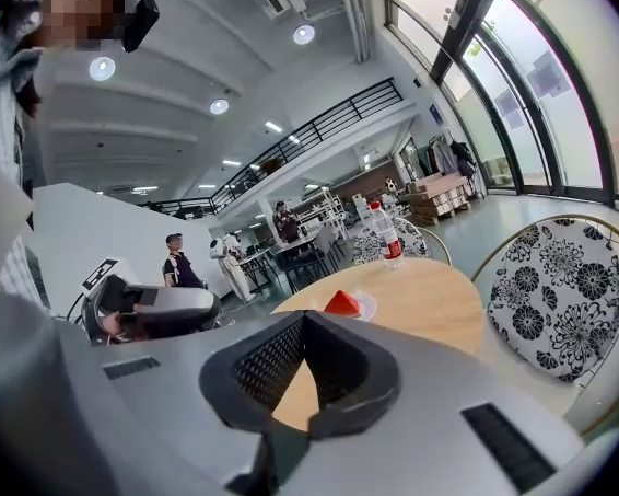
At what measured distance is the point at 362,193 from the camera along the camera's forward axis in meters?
5.924

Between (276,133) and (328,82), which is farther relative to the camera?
(276,133)

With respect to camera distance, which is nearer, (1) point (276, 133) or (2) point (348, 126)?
(2) point (348, 126)

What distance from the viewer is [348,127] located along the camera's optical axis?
3365 mm

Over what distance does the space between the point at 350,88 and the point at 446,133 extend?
2.753 meters

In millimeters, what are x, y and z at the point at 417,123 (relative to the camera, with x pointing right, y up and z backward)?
(2655, 2945, -2933)

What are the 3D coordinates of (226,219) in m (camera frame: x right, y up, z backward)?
(-2.976, 0.986, -5.498)

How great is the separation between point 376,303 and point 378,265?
0.757 ft

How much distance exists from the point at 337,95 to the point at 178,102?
13.976ft

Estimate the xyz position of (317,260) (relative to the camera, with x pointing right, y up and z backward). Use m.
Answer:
(0.107, -0.158, -2.157)

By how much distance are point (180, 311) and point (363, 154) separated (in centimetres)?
580.0

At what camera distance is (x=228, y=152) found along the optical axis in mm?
4556

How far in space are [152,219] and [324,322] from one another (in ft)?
13.323

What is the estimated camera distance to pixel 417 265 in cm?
45.0

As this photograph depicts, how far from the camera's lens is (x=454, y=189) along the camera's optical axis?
2066mm

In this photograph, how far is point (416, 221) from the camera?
304.4 centimetres

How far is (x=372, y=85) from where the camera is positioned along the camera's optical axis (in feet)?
9.295

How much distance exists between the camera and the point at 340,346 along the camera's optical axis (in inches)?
3.02

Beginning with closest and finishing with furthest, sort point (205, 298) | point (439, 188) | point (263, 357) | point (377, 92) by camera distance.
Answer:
1. point (263, 357)
2. point (205, 298)
3. point (439, 188)
4. point (377, 92)

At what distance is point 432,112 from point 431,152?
0.834 metres

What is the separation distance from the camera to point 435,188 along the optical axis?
2179 millimetres

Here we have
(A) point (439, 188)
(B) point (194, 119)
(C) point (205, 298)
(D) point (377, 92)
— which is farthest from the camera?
(B) point (194, 119)

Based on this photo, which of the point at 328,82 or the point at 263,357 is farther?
the point at 328,82
